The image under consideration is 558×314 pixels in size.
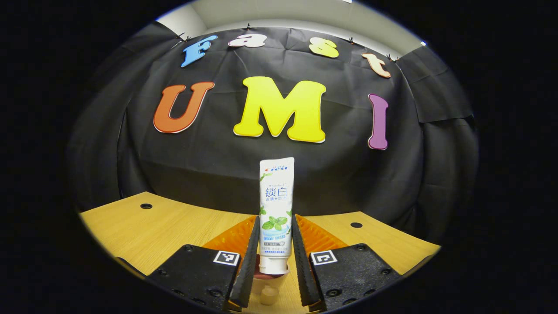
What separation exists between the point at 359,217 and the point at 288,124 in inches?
21.29

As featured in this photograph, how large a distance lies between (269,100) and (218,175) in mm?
369

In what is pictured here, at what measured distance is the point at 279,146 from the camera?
489 millimetres

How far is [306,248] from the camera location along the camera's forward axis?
2.94 inches

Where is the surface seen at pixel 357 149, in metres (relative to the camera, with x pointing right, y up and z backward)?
(0.334, 0.055, -0.513)

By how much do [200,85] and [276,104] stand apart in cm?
37.0

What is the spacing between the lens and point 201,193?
1.517ft

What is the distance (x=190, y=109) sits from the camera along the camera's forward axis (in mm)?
459

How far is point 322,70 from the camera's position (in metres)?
0.518

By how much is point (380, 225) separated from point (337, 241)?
0.542 metres

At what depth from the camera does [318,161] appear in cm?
49.9

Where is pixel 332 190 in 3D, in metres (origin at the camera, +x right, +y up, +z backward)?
(0.223, -0.137, -0.519)

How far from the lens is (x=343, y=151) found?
50.7 centimetres

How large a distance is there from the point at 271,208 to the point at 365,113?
0.645 meters

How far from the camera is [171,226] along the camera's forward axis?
0.275 m

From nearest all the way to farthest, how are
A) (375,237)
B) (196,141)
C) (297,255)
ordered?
(297,255) → (375,237) → (196,141)

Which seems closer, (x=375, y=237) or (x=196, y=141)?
(x=375, y=237)

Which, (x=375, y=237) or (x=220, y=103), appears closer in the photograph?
(x=375, y=237)

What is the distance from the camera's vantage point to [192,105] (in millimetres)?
460

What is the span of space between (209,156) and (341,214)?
0.606 metres

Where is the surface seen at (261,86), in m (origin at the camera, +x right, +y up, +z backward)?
(-0.063, 0.343, -0.487)

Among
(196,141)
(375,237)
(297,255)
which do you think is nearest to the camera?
(297,255)

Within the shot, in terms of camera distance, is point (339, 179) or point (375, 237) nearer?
point (375, 237)
